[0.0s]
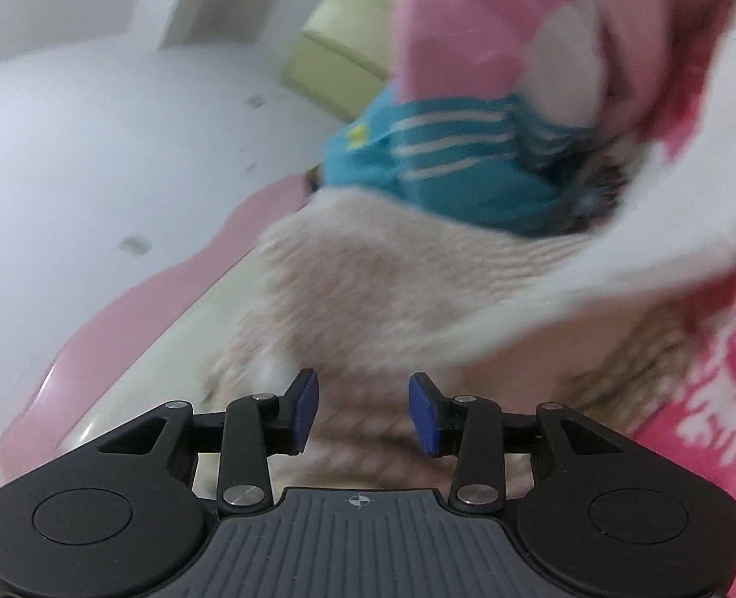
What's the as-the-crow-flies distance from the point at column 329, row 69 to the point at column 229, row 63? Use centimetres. approximately 60.0 cm
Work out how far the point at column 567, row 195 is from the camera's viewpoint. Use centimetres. approximately 38.7 cm
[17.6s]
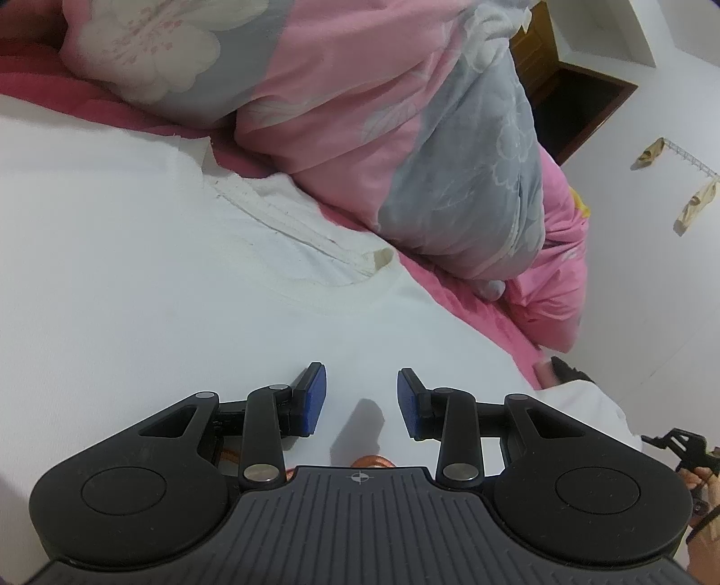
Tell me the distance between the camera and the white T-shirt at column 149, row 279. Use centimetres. approximately 11.7 cm
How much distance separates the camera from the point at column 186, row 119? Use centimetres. approximately 18.8 cm
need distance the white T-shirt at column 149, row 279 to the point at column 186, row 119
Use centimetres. approximately 14.1 cm
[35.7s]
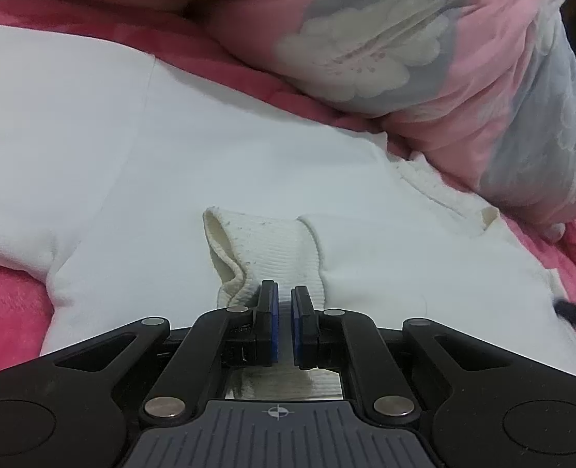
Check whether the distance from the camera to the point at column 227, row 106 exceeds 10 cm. yes
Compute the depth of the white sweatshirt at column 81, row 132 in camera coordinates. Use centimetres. approximately 15.1 cm
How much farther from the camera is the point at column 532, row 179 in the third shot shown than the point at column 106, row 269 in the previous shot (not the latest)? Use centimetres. 31.9 cm
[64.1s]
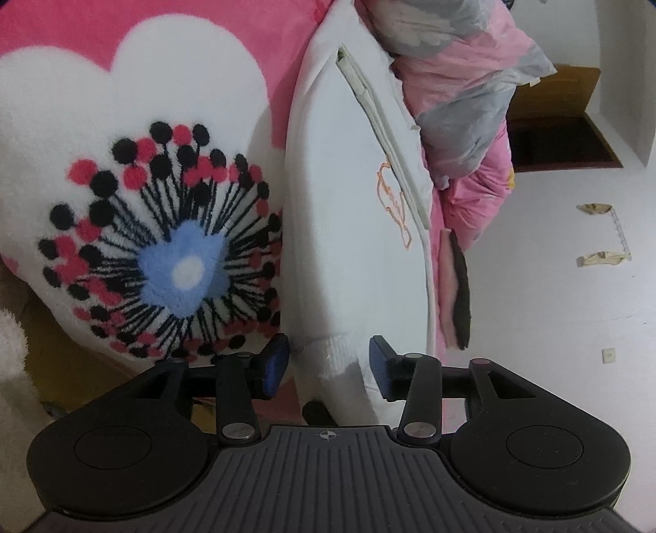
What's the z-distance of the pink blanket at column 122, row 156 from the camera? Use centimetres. approximately 8.5 cm
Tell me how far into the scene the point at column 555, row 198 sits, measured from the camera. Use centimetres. approximately 165.4 cm
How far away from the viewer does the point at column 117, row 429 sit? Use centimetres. approximately 5.1 cm
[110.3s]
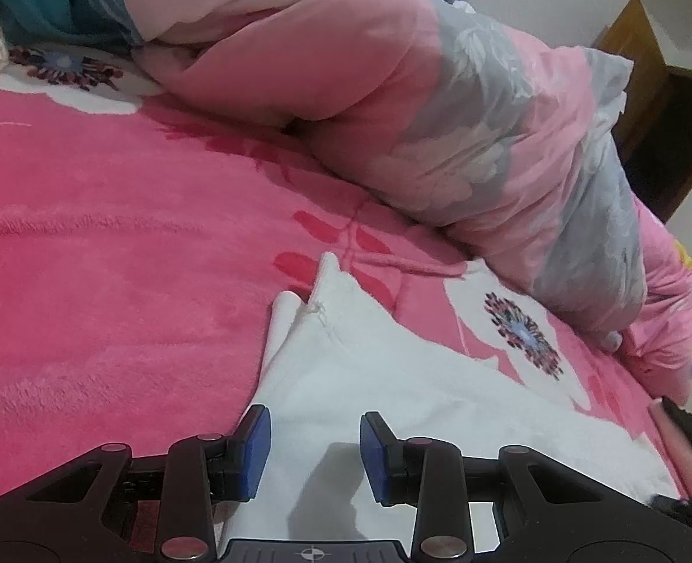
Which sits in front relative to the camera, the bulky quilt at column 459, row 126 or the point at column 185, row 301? the point at column 185, row 301
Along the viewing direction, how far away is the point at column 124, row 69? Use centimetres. approximately 37.6 cm
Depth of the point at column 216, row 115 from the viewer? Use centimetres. approximately 40.6 cm
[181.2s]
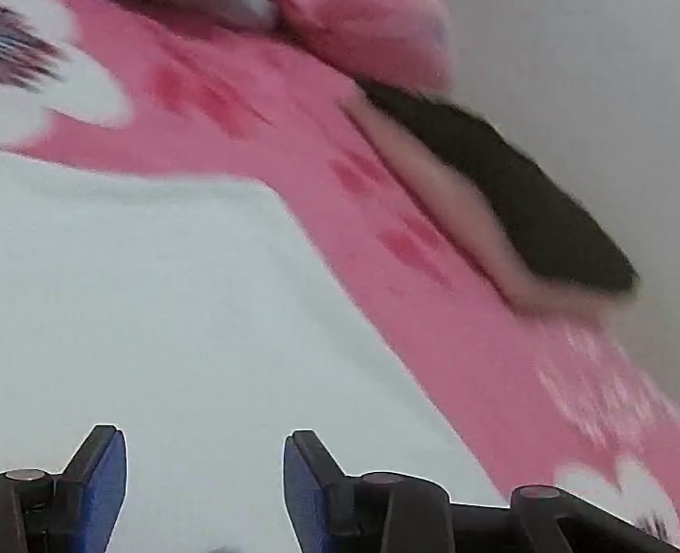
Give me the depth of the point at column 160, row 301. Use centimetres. approximately 26.3 cm
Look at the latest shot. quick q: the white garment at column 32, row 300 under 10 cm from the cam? no
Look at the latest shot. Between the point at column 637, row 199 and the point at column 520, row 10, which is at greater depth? the point at column 520, row 10
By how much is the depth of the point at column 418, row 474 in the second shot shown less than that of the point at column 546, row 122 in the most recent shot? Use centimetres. 149.2 cm
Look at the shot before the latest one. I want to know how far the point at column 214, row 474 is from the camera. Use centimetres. approximately 9.3 cm
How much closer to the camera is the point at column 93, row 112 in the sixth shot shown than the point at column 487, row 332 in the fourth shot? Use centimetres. 108.0 cm
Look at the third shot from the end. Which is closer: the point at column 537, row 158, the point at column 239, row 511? the point at column 239, row 511
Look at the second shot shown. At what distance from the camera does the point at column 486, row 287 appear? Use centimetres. approximately 51.7 cm
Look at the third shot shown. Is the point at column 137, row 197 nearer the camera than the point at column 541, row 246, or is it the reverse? the point at column 137, row 197
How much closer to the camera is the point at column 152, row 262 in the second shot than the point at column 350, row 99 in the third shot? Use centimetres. 19.0 cm
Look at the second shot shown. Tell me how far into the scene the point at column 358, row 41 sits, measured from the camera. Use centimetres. approximately 16.5 cm
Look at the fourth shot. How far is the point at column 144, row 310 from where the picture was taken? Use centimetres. approximately 11.1 cm
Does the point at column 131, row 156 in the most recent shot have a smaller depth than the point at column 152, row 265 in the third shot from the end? no
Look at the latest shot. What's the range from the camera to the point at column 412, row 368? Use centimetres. approximately 41.9 cm
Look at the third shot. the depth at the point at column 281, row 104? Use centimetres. approximately 29.4 cm
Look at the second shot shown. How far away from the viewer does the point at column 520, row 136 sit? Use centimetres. approximately 31.8 cm
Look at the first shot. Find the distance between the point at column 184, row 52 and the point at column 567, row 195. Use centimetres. approximately 231.2 cm
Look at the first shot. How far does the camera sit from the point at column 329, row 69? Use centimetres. approximately 198.8 cm
